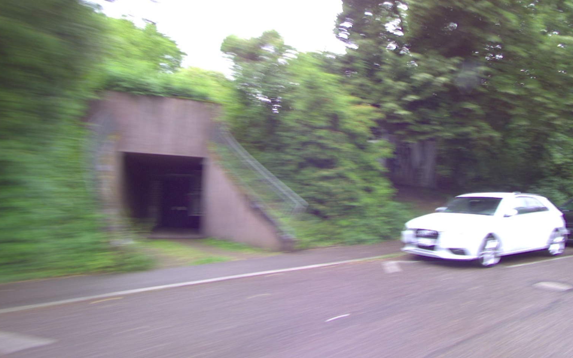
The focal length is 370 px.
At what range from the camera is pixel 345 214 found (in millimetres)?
10658

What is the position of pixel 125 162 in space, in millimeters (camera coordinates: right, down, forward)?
(-7154, -695, 17125)

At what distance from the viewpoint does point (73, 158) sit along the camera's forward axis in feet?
37.6

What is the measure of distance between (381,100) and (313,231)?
527 cm

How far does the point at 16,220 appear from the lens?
597 cm

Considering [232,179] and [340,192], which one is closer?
[340,192]

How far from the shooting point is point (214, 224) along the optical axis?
549 inches

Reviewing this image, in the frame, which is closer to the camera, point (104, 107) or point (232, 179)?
point (232, 179)

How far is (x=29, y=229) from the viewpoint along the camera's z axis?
20.1ft

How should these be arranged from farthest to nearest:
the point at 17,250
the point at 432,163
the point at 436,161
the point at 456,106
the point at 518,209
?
the point at 436,161 > the point at 432,163 > the point at 456,106 > the point at 518,209 > the point at 17,250

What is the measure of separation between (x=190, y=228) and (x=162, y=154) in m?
5.80

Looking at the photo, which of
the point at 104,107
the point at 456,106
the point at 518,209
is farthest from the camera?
the point at 104,107

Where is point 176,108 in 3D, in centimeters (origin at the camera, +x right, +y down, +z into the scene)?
(-470, -289, 1632)

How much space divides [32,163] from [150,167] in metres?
14.9

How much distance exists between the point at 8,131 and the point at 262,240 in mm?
5747

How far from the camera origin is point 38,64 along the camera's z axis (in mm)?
5907

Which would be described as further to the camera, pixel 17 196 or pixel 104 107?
pixel 104 107

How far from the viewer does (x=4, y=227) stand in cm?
593

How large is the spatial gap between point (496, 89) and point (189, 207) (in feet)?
54.7

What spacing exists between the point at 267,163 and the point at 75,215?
6.26m

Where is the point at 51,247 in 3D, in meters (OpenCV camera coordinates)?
(-3.93, 1.10, 6.53)

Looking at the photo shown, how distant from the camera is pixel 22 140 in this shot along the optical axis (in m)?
6.16

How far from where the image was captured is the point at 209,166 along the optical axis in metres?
15.9
